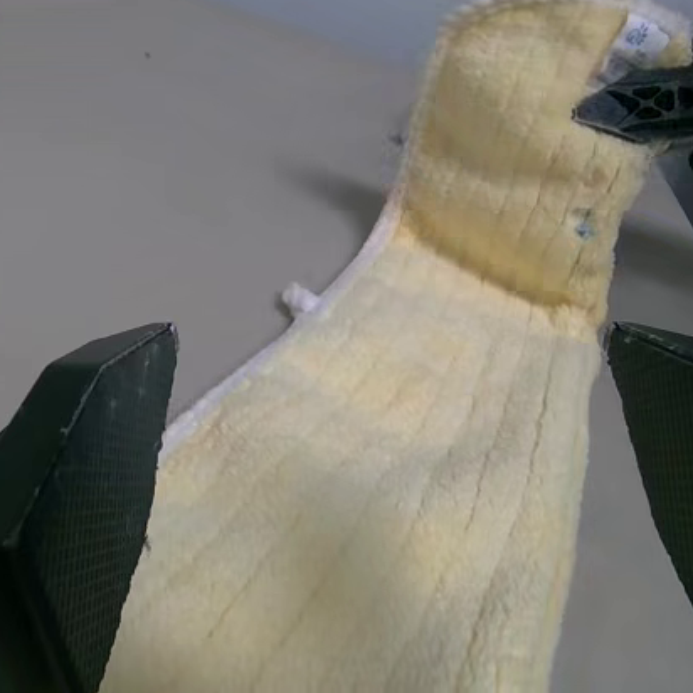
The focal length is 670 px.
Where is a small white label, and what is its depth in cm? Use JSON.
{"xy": [640, 42], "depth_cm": 27.3}
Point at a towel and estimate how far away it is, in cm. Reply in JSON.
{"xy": [364, 525], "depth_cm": 16.9}
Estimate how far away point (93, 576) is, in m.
0.069
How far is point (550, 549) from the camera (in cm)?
18.2
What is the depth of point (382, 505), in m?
0.176
